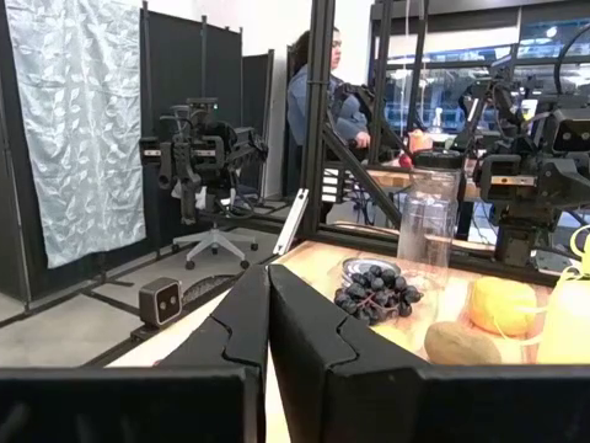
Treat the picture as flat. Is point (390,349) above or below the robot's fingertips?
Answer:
Below.
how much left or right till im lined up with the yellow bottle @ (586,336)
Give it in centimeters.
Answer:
22.8 centimeters to the right.
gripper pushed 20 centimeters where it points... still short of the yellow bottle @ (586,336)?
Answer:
No.
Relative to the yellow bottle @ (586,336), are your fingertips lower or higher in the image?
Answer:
Higher.
